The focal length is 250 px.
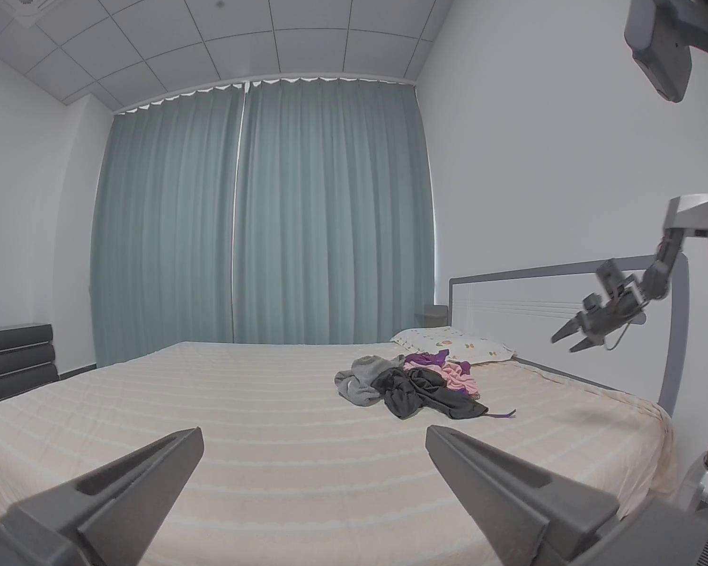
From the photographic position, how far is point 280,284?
1.914 metres

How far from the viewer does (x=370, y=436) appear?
1.653 feet

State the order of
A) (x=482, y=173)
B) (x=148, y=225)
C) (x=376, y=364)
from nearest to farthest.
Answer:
(x=376, y=364)
(x=482, y=173)
(x=148, y=225)

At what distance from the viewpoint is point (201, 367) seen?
928 millimetres

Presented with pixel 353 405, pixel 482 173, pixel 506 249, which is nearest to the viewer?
pixel 353 405

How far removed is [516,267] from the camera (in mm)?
1176

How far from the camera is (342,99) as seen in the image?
211.5cm

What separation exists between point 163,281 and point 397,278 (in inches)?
80.98

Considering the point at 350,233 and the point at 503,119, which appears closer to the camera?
the point at 503,119

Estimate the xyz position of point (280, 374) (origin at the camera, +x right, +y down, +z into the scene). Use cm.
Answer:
(-29.3, 37.2, 92.1)

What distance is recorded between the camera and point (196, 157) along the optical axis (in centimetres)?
186.5

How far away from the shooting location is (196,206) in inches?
72.51

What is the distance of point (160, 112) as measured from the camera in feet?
6.014

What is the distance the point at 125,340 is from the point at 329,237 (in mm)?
2156

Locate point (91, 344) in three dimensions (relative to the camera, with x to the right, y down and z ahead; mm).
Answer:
(-2634, 548, 1564)

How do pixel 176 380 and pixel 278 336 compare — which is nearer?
pixel 176 380

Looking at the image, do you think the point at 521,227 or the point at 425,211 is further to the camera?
the point at 425,211

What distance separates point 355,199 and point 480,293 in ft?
4.030

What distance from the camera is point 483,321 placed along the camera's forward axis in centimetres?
138.8

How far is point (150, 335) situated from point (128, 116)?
250.3 centimetres

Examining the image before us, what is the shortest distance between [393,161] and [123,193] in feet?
8.584

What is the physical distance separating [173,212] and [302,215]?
3.849 ft

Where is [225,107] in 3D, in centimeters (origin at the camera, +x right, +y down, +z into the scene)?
(-116.8, -177.3, 193.8)
